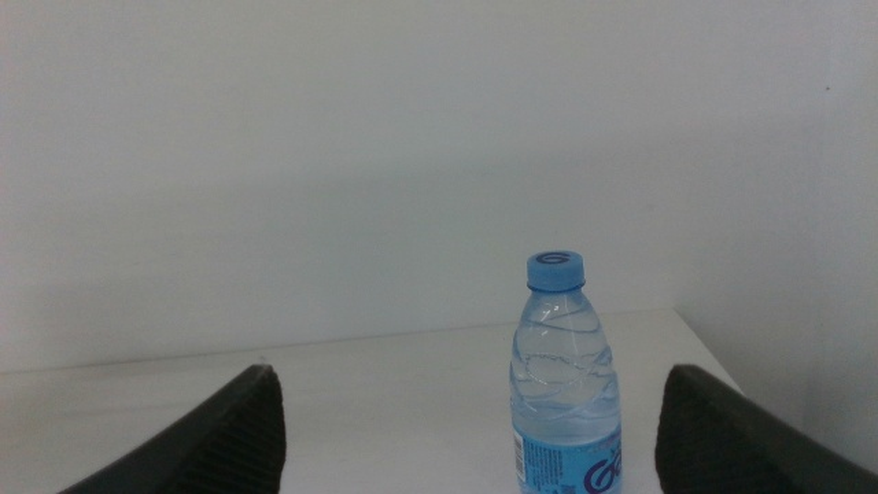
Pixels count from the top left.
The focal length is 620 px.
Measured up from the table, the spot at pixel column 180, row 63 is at 30 cm.
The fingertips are 22 cm off the table.
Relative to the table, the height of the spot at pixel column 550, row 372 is 11 cm.
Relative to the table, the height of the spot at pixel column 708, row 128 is 19 cm.
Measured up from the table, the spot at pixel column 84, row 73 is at 30 cm.
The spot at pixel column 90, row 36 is 33 cm above the table.
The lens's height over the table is 28 cm.
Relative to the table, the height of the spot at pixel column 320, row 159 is 20 cm.
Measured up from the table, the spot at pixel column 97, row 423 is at 0 cm.
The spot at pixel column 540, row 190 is 15 cm above the table.
